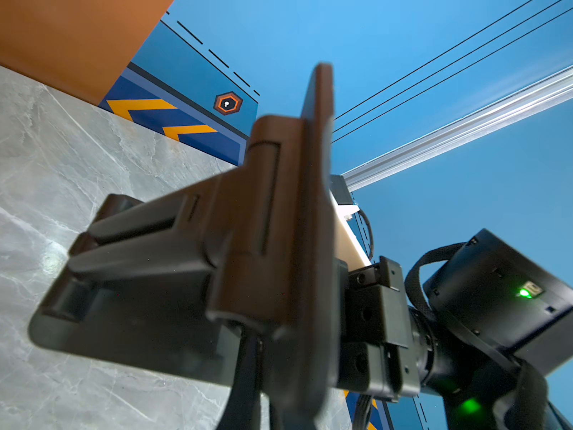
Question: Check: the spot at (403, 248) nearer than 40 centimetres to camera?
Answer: no

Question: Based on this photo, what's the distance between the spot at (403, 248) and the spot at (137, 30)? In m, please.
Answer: 0.667 metres

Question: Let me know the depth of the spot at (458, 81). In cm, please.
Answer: 45.1 centimetres

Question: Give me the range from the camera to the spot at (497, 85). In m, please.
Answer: 0.489 metres

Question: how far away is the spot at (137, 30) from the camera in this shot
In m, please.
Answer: 0.242 metres

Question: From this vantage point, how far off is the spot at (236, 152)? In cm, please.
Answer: 48.7 centimetres

